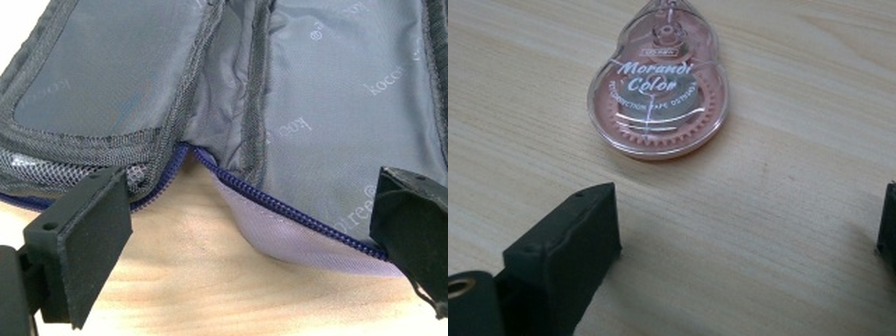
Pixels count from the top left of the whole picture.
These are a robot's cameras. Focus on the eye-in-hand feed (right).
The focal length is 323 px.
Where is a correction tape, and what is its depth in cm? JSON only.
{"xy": [657, 89], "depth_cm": 11.1}
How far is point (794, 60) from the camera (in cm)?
14.3
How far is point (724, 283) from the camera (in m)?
0.10
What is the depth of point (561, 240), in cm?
6.1
